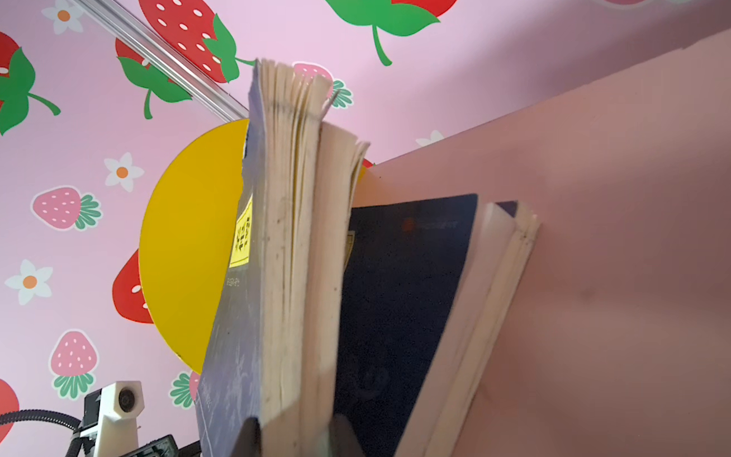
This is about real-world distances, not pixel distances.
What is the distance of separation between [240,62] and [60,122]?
313 mm

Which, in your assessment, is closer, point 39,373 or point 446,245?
point 446,245

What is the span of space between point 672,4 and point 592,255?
0.285 m

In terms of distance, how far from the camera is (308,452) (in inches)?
3.19

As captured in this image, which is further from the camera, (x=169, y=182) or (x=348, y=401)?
(x=169, y=182)

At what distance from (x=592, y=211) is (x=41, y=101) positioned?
0.737 meters

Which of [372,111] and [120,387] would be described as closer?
[120,387]

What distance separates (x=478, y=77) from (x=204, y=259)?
1.111ft

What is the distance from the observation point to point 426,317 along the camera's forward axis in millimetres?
133

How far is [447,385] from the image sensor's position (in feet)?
0.412

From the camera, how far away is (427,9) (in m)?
0.387

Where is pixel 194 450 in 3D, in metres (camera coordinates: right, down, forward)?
(-0.160, 0.195, 0.330)

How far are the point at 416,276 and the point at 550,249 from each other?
1.76 inches

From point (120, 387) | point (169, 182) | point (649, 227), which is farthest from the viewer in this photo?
point (120, 387)

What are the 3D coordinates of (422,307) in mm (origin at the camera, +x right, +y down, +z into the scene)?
(18, 26, 136)

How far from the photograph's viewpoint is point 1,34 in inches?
19.83

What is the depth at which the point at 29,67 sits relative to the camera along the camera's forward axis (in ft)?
1.708

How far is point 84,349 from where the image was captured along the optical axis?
1.747ft

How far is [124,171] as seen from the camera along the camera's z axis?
585 mm

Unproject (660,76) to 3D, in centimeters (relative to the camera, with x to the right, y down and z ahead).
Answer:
(9.8, -4.8, 14.8)

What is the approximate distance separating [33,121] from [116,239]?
0.719ft

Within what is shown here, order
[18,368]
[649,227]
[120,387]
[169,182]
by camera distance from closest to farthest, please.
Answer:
[649,227] → [169,182] → [120,387] → [18,368]

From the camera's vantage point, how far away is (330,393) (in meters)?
0.086
